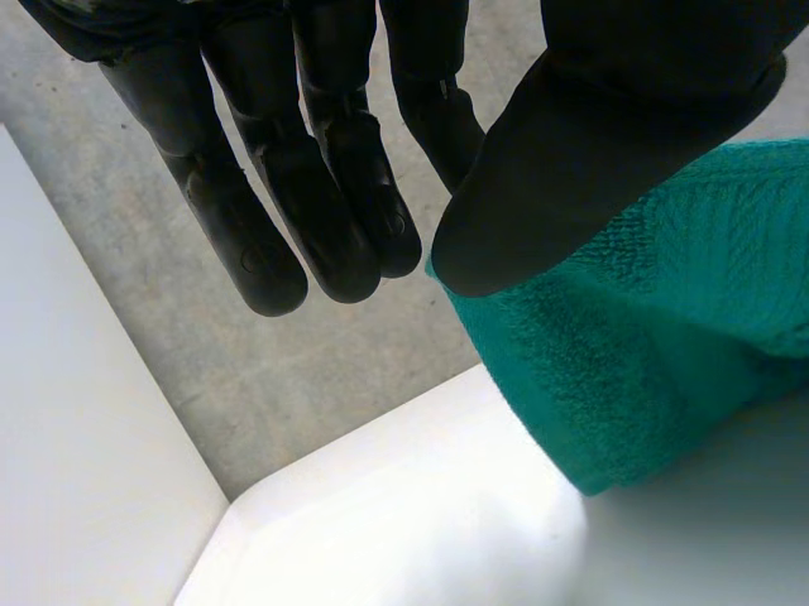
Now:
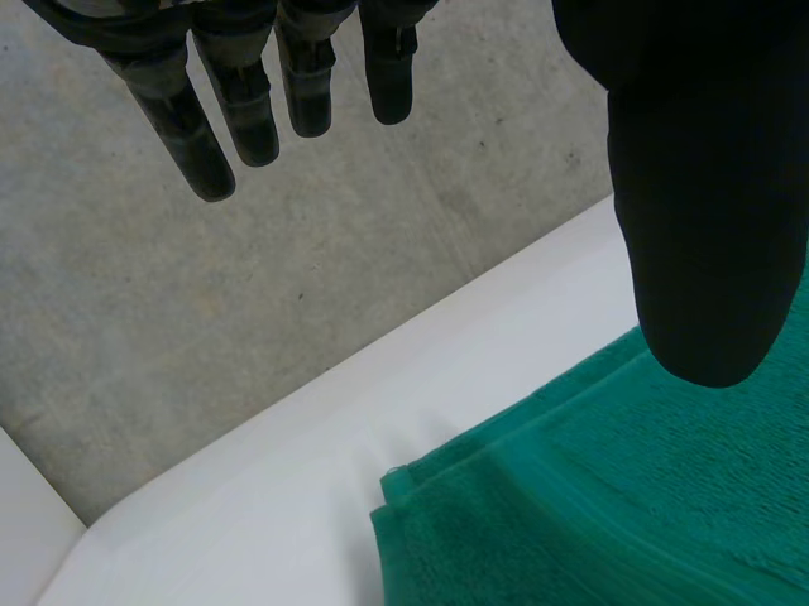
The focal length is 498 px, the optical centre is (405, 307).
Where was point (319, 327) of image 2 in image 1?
[448, 334]
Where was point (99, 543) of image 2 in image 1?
[245, 517]
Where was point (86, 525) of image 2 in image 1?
[229, 501]
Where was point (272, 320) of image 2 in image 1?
[404, 324]
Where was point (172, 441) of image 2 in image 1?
[306, 431]
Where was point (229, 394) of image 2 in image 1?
[360, 392]
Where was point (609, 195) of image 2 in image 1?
hidden
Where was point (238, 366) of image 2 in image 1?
[370, 366]
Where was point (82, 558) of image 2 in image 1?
[232, 528]
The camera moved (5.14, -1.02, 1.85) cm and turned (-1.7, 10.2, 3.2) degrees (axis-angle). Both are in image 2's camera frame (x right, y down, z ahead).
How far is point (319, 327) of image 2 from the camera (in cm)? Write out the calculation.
In image 1: (448, 334)
Lens distortion: small
Without the rotation = (448, 334) rotated by (1.7, -10.2, -3.2) degrees = (360, 319)
Parallax in x = 360 - 319 = 41 px
Pixels from centre = 360 - 405 = -45 px
Depth = (focal length * move right - pixels from centre * move ahead) / parallax = (498 * 5.14 - (-45) * 1.85) / 41 = (2559.72 - (-83.25)) / 41 = 2642.97 / 41 = 64.5 cm
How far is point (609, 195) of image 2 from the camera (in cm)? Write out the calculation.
In image 1: hidden, so can't triangulate
Depth: about 71.9 cm
